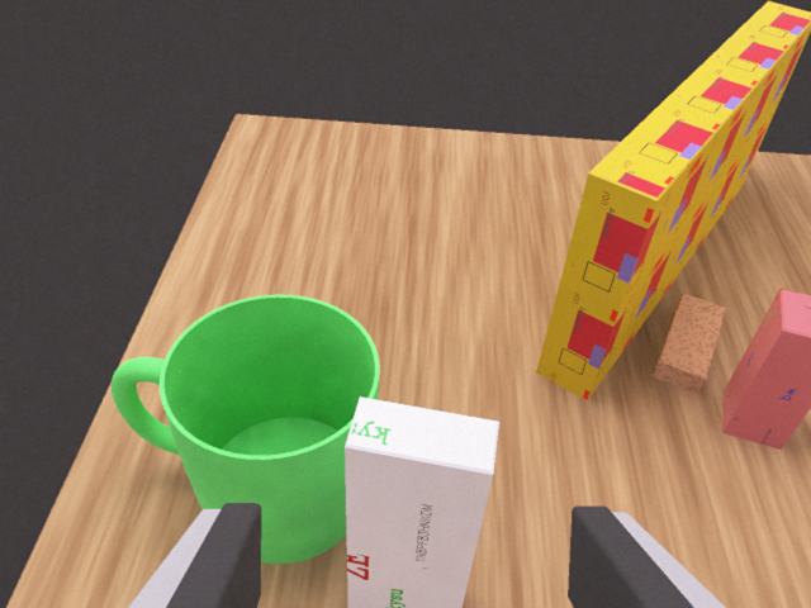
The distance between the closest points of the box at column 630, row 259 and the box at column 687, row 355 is 1 centimeter.
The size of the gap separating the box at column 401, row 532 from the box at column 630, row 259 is 12 centimeters.
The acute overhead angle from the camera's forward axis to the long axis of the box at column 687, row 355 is 25°.
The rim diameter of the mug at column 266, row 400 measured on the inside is 8 centimeters.
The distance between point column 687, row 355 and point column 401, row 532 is 22 centimeters.
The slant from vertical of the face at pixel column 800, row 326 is 89°.
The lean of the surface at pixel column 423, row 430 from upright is 90°.
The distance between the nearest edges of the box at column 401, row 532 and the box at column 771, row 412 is 16 centimeters.
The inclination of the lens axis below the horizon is 44°.
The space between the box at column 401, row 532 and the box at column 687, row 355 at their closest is 16 centimeters.
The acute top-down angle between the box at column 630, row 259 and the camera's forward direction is 34°.
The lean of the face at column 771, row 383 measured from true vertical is 0°.
